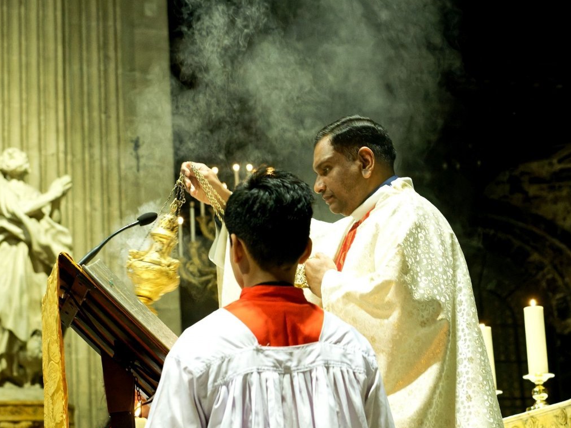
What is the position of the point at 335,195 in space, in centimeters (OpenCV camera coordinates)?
(17, -6, 308)

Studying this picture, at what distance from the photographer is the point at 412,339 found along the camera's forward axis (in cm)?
265

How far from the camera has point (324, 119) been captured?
8.16 meters

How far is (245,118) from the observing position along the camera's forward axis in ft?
26.5

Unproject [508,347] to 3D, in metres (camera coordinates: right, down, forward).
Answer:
(2.40, 1.43, 9.96)

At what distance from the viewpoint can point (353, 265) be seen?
291cm

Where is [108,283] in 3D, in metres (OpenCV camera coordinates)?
(-0.45, 0.18, 2.34)

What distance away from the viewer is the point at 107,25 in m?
7.28

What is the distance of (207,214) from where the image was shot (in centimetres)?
814

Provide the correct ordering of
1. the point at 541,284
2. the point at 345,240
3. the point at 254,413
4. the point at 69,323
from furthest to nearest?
the point at 541,284, the point at 345,240, the point at 69,323, the point at 254,413

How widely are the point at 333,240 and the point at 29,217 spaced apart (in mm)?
3581

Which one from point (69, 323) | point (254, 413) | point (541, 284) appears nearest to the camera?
point (254, 413)

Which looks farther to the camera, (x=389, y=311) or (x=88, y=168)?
(x=88, y=168)

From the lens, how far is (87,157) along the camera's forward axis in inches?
270

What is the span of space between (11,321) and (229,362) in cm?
466

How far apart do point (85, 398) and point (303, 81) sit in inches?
134

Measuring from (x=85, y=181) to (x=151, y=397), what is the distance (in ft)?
14.1

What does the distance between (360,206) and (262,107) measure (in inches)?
207

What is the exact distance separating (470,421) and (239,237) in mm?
1128

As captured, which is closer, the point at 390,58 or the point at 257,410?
the point at 257,410

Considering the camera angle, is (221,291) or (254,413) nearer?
(254,413)

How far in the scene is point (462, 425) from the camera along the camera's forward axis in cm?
264

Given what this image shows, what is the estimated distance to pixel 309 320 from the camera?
6.08 feet
